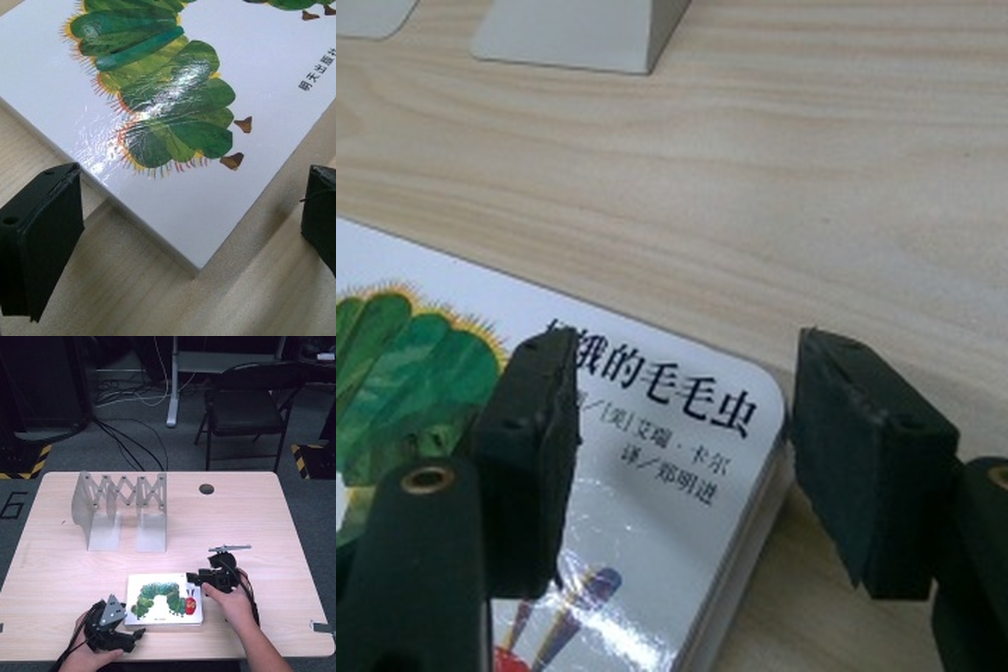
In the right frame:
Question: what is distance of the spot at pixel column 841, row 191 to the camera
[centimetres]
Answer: approx. 15 centimetres

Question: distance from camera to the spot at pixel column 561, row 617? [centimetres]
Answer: approx. 10 centimetres

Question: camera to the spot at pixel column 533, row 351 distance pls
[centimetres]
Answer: approx. 9 centimetres

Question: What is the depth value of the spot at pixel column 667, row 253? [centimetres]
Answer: approx. 16 centimetres

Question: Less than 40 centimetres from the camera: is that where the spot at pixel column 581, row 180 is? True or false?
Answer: true

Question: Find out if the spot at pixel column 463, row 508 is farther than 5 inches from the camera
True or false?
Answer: false

